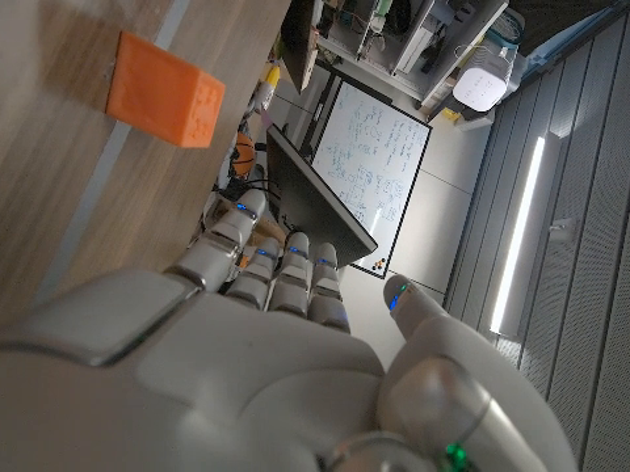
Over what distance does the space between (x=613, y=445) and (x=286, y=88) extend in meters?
2.540

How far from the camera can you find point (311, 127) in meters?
2.121

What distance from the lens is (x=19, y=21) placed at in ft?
0.517

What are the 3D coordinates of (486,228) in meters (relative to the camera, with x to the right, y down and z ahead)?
(1.319, -0.051, 2.094)

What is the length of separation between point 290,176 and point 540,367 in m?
1.504

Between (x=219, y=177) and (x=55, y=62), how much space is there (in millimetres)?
514

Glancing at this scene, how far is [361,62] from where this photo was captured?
2.355 metres

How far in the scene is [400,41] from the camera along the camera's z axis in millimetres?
2346

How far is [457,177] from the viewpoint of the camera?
2.465 m

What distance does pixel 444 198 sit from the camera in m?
2.428

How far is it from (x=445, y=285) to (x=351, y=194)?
108.7 centimetres

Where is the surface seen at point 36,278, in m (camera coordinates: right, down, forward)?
(-0.192, 0.028, 0.226)

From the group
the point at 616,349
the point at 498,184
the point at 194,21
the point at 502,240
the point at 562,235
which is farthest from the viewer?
the point at 498,184

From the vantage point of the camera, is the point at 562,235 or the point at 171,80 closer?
the point at 171,80

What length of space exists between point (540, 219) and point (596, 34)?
4.247 feet

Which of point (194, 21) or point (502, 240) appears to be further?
point (502, 240)

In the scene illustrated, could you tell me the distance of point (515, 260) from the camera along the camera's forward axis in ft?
5.174

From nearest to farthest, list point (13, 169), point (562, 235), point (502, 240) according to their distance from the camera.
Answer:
point (13, 169), point (562, 235), point (502, 240)

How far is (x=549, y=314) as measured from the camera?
137.0 cm

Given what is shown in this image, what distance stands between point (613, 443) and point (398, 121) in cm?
206.6

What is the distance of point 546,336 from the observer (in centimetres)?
134.2

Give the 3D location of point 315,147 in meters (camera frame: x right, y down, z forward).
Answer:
(0.018, -0.589, 2.122)

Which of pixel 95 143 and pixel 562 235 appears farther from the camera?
pixel 562 235
